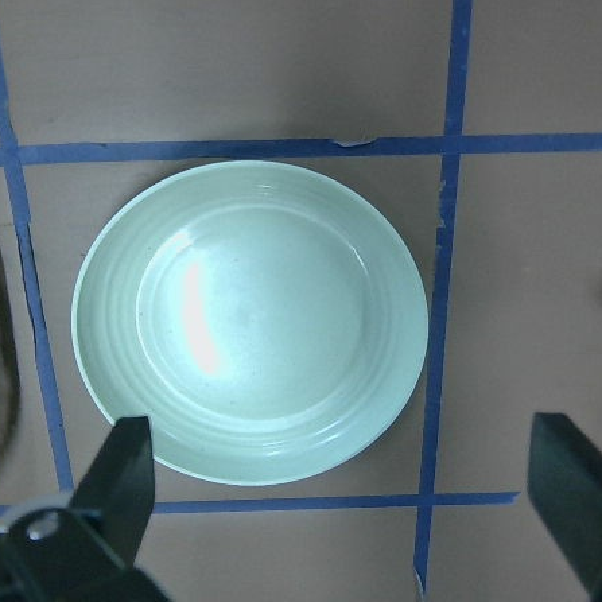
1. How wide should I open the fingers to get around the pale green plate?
19.6 cm
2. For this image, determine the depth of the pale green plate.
36.7 cm
